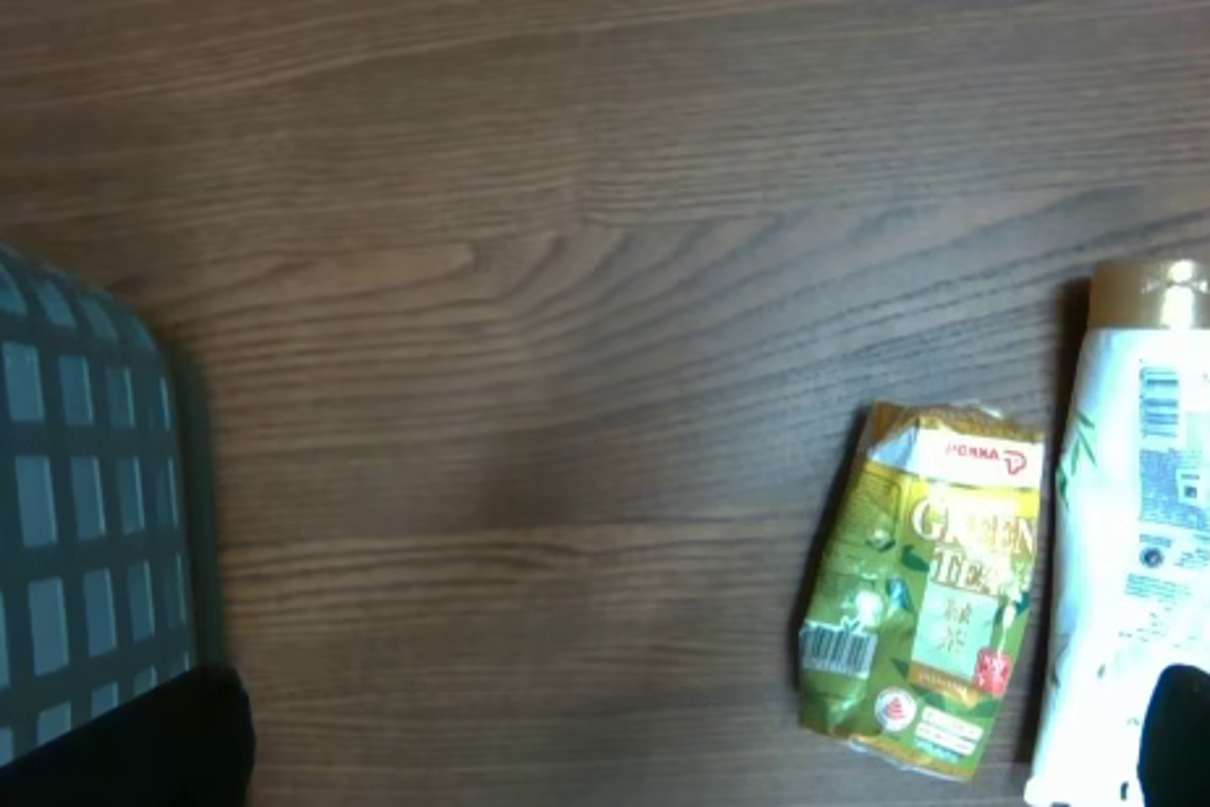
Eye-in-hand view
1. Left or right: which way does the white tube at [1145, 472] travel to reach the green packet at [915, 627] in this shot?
Left.
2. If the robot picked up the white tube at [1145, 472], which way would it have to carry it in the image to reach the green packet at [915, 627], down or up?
Down.
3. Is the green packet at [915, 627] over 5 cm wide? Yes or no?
Yes.
